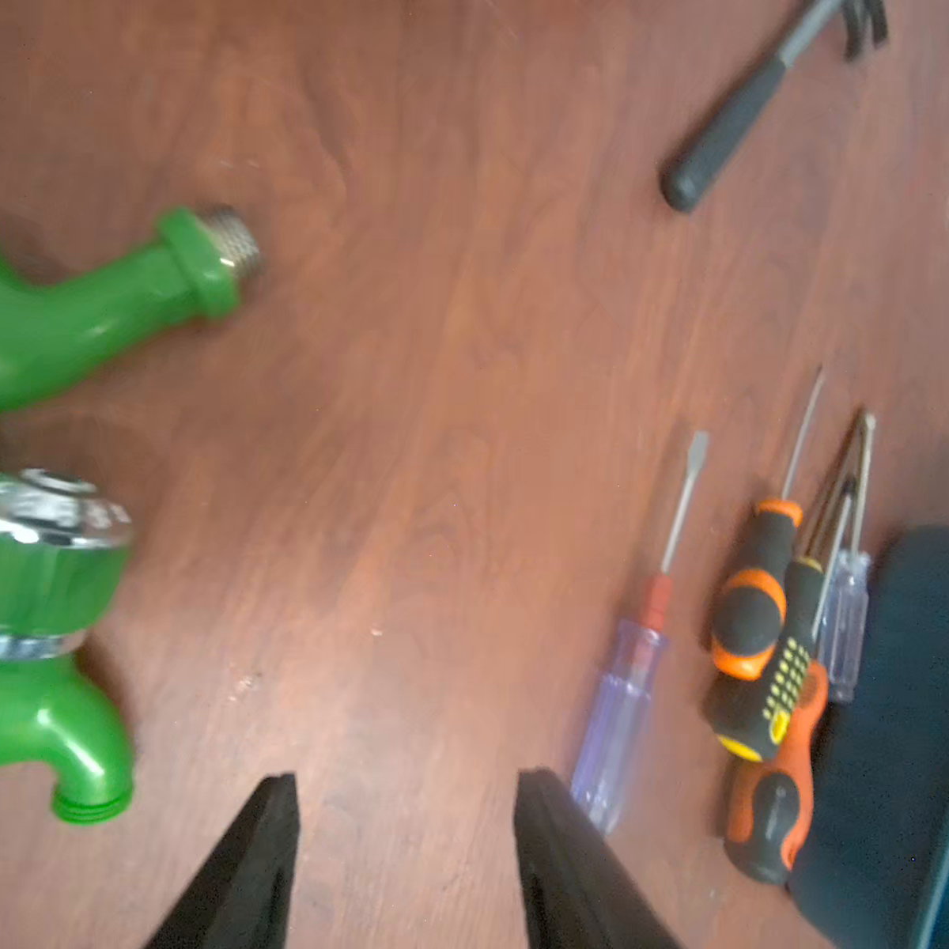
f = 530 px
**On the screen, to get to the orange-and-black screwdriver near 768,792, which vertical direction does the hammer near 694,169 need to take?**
down

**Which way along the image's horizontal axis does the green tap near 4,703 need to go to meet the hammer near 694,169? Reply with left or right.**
right

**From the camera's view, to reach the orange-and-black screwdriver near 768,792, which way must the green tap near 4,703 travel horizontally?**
right

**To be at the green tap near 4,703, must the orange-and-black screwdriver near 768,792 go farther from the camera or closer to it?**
closer

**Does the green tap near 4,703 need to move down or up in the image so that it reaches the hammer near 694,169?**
up

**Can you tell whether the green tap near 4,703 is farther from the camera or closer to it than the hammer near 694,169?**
closer

